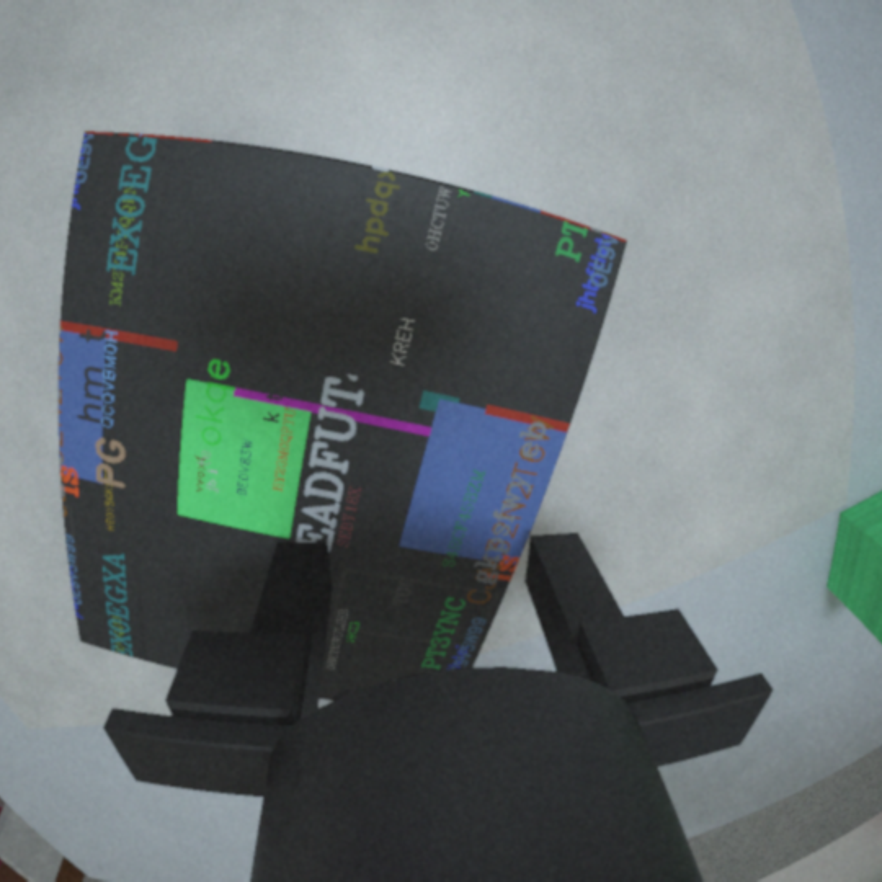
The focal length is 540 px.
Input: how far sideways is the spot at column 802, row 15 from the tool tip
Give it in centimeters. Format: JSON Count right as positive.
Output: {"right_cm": 14.0}
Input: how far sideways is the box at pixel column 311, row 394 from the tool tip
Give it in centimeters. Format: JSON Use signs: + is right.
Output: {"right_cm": -2.9}
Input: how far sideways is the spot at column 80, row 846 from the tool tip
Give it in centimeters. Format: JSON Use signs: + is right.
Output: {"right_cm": -26.8}
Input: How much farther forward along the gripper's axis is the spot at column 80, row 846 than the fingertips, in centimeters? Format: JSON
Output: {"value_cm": 3.1}
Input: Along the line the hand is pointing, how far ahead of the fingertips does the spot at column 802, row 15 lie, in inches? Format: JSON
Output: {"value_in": 1.6}
